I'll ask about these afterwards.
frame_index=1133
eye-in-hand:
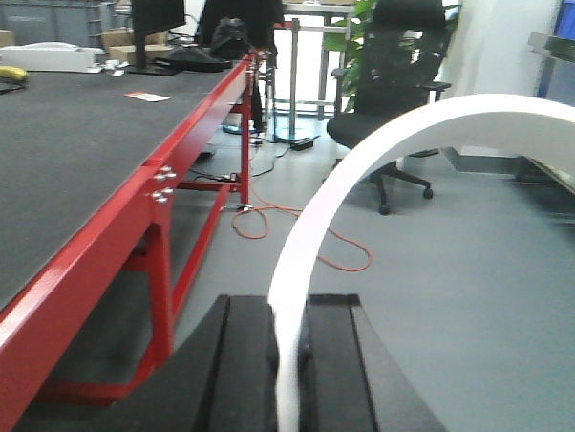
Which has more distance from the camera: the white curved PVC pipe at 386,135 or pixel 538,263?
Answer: pixel 538,263
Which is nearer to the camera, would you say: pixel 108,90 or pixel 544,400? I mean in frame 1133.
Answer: pixel 108,90
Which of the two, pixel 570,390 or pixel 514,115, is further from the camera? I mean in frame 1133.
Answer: pixel 570,390
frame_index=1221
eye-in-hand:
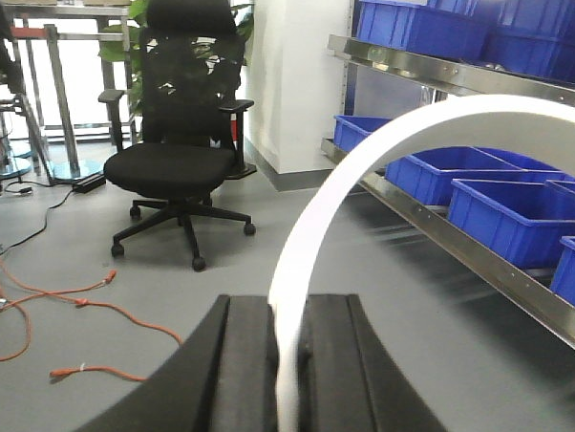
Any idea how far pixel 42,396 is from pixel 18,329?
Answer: 1.2 ft
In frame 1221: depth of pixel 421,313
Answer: 5.9 ft
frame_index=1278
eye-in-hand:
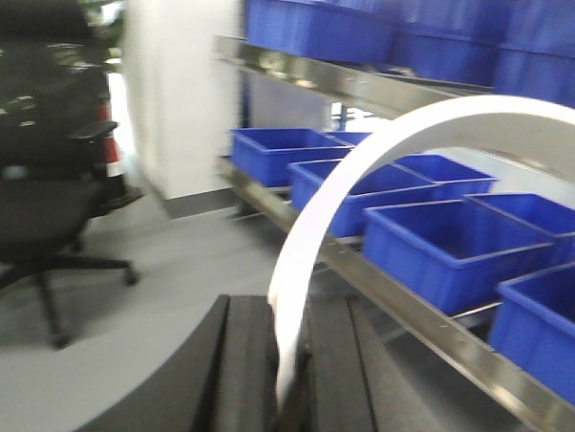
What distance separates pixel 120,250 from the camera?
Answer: 7.2 ft
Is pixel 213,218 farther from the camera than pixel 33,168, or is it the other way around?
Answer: pixel 213,218
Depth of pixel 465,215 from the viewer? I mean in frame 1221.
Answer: 4.9 ft
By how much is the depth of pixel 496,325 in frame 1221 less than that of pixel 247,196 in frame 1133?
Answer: 4.0 ft
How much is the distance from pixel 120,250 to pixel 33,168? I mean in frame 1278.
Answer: 1.8 ft
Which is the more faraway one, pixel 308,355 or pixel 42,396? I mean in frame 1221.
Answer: pixel 42,396
